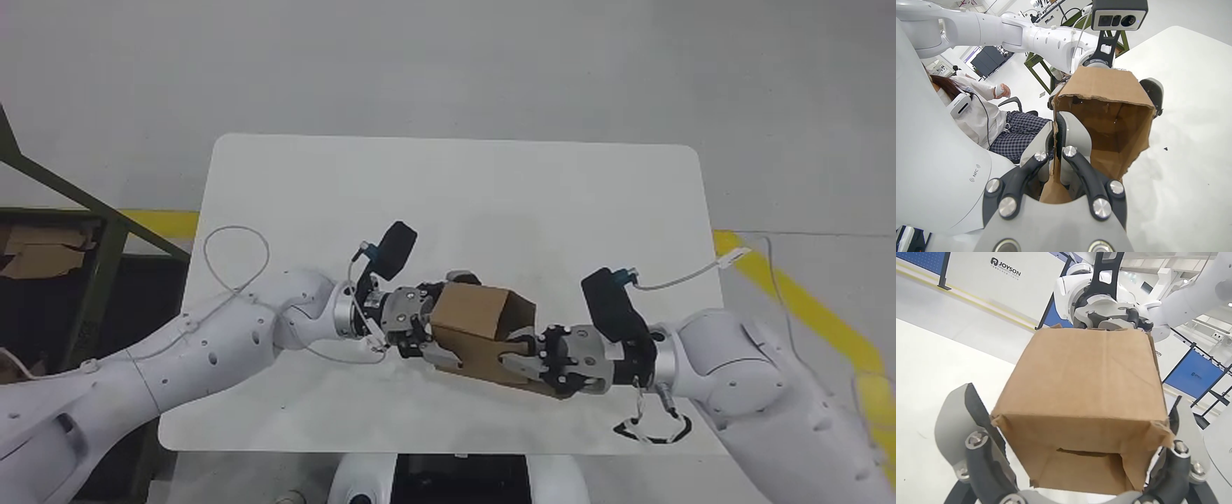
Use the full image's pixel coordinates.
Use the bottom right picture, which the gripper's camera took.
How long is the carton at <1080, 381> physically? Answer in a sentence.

The object referred to as the carton at <1080, 381> is roughly 10.4cm long.

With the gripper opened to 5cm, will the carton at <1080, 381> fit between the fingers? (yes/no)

no

